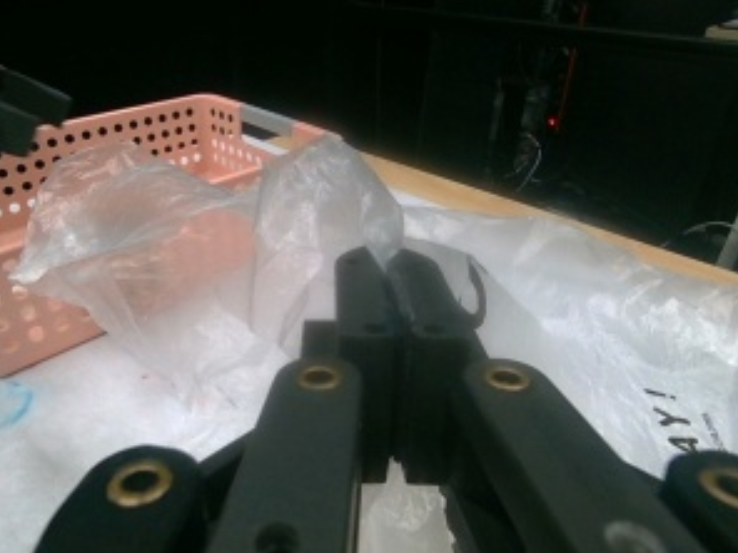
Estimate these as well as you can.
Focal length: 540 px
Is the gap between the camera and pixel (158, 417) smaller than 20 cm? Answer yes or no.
No

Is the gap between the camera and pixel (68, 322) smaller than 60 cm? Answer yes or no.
Yes

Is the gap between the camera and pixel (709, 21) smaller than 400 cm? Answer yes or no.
Yes

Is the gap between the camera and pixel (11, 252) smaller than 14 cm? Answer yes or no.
No

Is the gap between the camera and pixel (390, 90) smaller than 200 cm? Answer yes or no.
Yes

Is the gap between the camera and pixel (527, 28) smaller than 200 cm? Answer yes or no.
Yes

